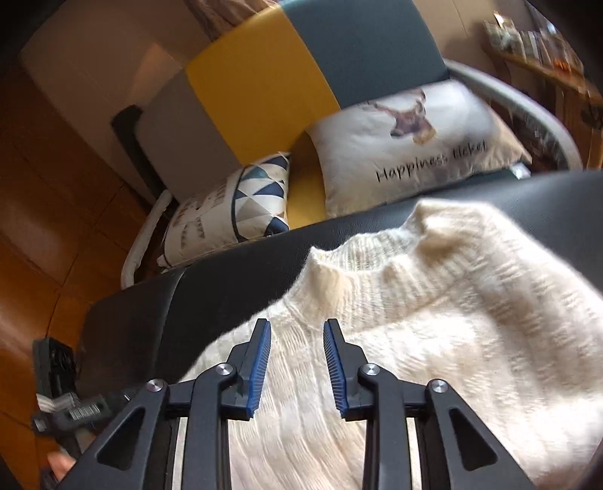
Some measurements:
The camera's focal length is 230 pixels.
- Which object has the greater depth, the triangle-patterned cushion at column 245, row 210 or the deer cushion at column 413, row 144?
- It would be the triangle-patterned cushion.
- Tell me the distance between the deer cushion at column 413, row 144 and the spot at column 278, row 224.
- That's roughly 35.7 centimetres.
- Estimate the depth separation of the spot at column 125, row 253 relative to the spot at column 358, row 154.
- The spot at column 125, row 253 is farther by 66.9 centimetres.
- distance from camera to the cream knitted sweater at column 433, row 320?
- Somewhere near 14.4 centimetres.
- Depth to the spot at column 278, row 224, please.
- Estimated at 53.9 centimetres.
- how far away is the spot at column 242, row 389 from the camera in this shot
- That's 7.8 centimetres.
